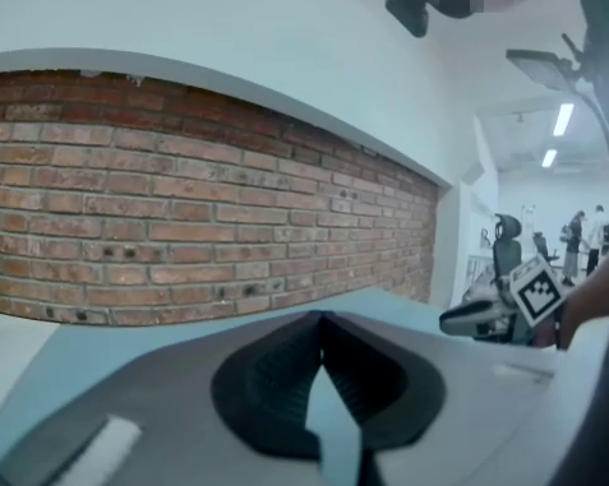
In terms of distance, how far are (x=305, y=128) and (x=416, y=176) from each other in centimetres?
89.5

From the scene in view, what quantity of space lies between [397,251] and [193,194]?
104.5cm

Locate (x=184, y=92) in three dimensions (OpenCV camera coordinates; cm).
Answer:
(-34.2, -40.5, 39.6)

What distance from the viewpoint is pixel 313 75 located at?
454 millimetres

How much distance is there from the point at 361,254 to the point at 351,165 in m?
0.41

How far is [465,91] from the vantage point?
1.02 meters

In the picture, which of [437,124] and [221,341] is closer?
[221,341]

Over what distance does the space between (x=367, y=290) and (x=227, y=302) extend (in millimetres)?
613

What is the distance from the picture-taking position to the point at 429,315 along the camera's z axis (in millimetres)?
605

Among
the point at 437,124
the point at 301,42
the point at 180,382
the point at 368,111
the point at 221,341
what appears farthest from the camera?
the point at 437,124

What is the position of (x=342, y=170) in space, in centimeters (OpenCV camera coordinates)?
(15.7, -29.9, 74.8)

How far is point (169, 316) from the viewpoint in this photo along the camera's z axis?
474mm

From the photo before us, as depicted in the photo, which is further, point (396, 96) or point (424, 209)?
point (424, 209)

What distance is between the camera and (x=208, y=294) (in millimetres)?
531

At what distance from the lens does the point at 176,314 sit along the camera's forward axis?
48.5cm

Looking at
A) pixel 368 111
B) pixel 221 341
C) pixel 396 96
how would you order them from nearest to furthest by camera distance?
pixel 221 341 < pixel 368 111 < pixel 396 96

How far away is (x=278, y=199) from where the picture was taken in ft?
2.01

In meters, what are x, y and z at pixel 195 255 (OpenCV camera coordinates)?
(-0.297, 0.039, 0.499)

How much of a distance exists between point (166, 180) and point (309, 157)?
46.3cm

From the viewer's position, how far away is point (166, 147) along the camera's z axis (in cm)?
41.1

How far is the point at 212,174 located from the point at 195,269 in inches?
10.57

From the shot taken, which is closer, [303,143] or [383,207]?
[303,143]

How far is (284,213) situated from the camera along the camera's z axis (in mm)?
630
